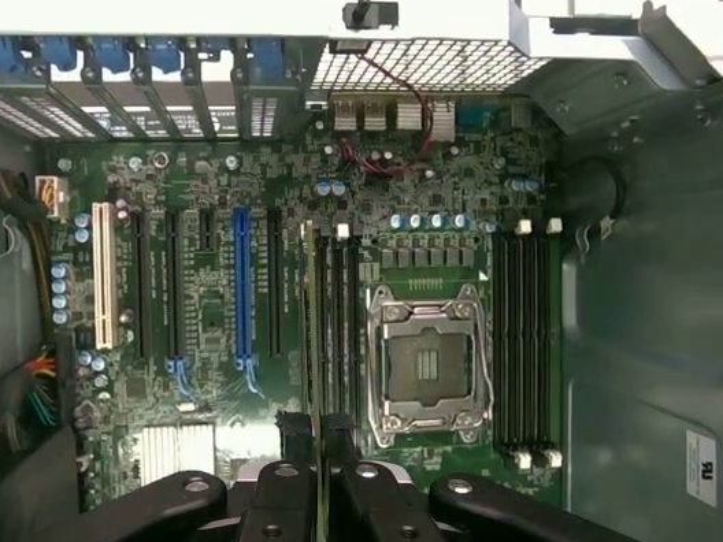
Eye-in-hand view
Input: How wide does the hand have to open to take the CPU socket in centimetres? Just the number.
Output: 7.6
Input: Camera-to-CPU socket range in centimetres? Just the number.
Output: 34.4
